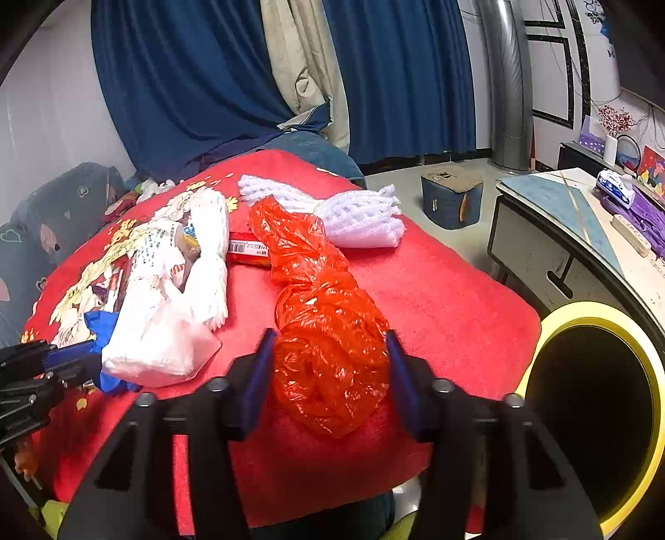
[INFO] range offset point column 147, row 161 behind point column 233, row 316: 39 inches
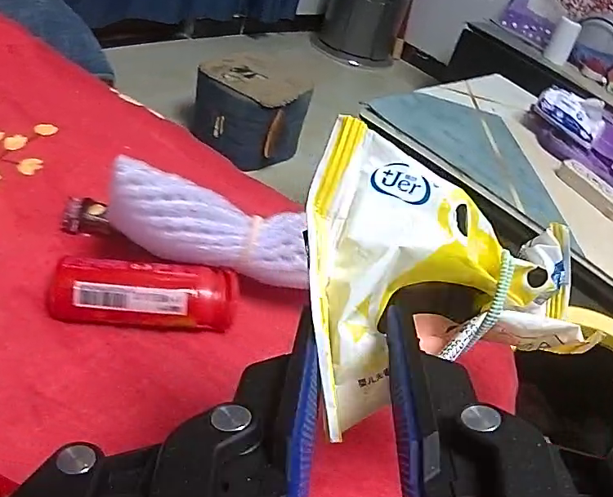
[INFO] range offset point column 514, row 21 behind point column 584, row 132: 39 inches
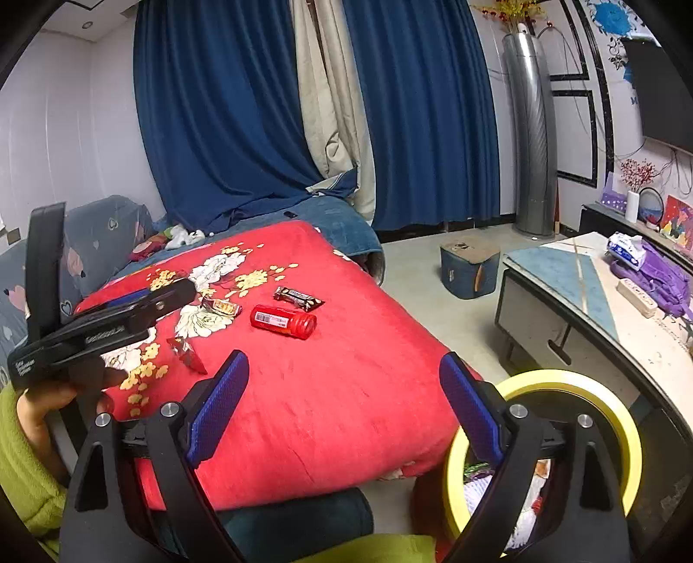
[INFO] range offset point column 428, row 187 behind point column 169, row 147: 22 inches
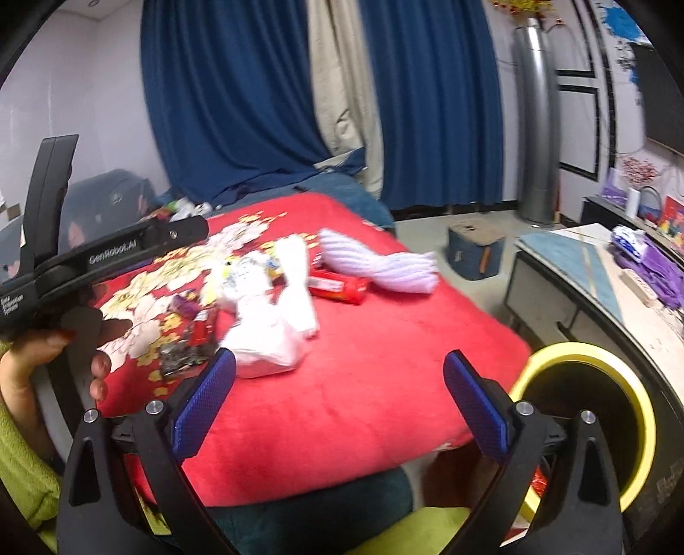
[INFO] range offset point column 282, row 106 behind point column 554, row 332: 33 inches
